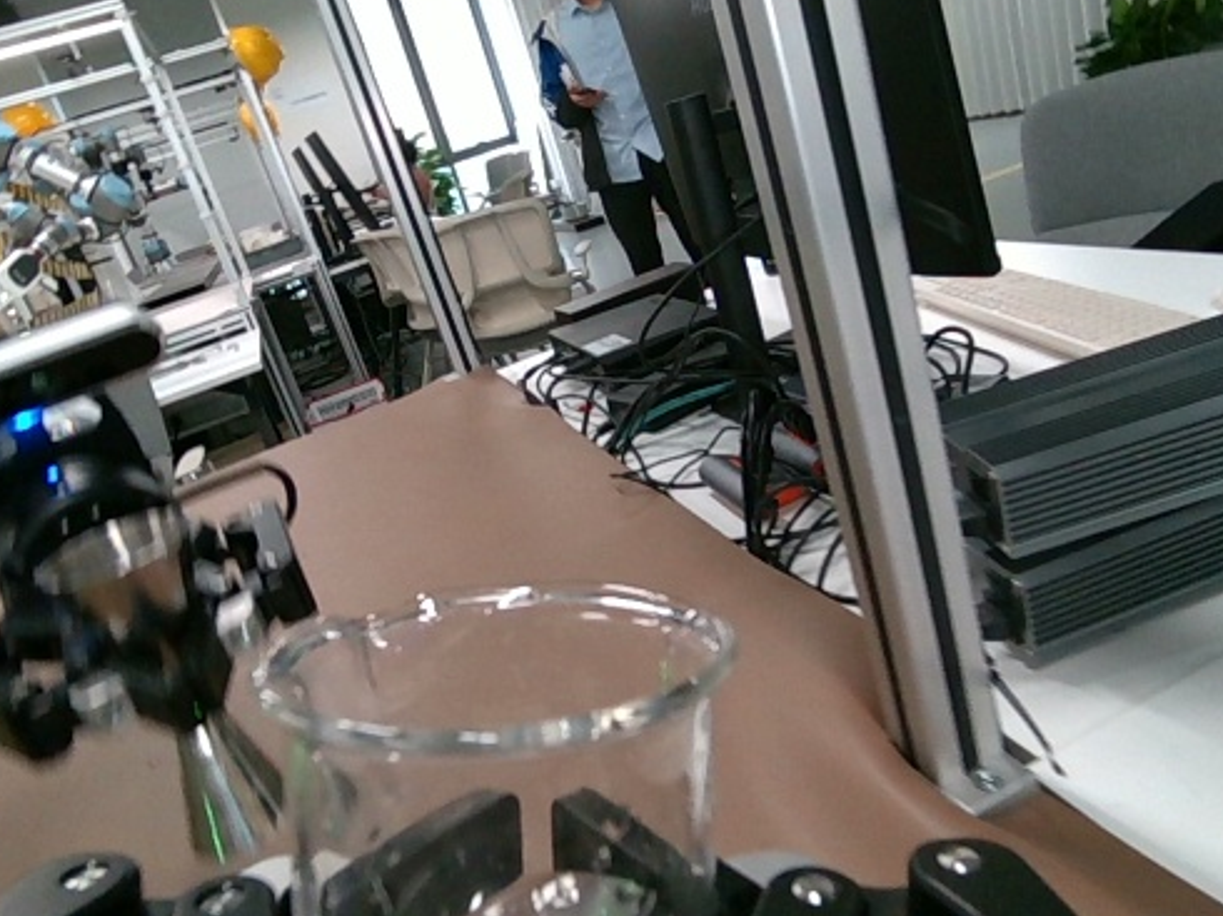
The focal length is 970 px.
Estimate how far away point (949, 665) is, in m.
0.44
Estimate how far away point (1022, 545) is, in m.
0.52
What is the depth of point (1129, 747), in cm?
46.9
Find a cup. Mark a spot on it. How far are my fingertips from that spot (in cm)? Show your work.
Where the fingertips would meet: at (543, 795), depth ≈ 16.4 cm
Cup: at (497, 777), depth ≈ 9.6 cm
Ahead = object depth - fingertip depth = 9.6 - 16.4 = -6.8 cm
Right of the fingertips ≈ 0.0 cm
Down from the fingertips ≈ -2.7 cm
Straight-line distance = √(ahead² + right² + down²) = √((-6.8)² + 0.0² + (-2.7)²) = 7.3 cm
